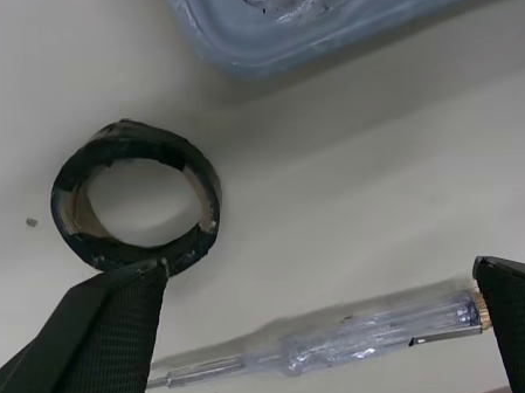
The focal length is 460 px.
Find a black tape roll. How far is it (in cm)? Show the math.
Position in the image: (125, 138)
Edge pixels: (52, 190), (220, 202)
Size in pixels = sqrt((220 - 52)^2 + (202 - 190)^2) = 168 px
True size: about 4.5 cm
Distance from the camera = focal length * true size / size in pixels = 460 * 4.5 / 168 = 12.3 cm
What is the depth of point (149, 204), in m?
0.14
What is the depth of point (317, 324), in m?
0.17
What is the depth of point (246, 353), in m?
0.17
